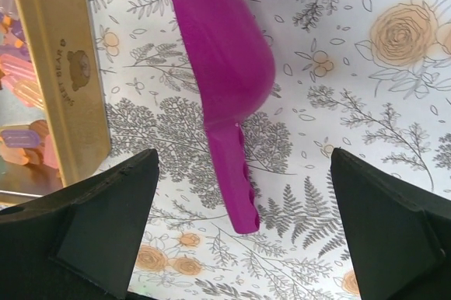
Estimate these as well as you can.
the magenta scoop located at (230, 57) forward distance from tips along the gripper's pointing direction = 3.8cm
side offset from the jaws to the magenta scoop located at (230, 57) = Left by 0.7cm
